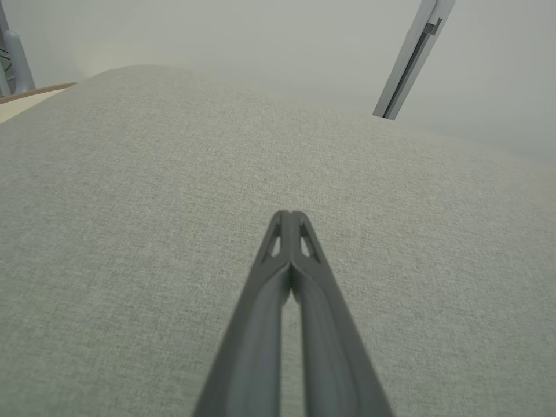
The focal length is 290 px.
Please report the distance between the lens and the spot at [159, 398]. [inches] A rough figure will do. 6 in
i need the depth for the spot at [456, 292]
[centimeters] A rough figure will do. 21 cm
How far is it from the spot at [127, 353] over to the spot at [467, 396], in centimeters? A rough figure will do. 20 cm
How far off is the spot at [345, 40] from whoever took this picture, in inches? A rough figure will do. 25 in
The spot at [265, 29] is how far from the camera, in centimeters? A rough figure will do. 66 cm
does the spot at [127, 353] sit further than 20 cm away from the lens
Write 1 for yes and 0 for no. 0
